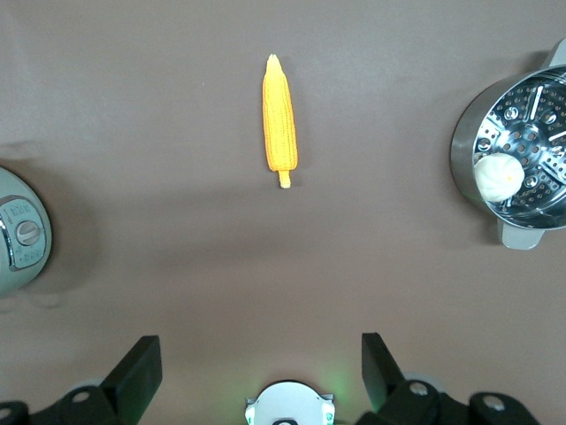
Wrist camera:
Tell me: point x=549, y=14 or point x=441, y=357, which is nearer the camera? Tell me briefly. Going with point x=549, y=14.
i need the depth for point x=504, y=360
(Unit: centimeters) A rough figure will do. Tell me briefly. Around 67 centimeters.
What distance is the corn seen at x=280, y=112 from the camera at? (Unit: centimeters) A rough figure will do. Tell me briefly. 53 centimeters.
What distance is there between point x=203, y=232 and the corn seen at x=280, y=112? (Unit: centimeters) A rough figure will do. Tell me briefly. Somewhere around 26 centimeters.
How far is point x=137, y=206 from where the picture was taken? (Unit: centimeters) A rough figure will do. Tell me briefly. 62 centimeters or so.
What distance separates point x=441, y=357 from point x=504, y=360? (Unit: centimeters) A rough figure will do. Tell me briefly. I get 12 centimeters.
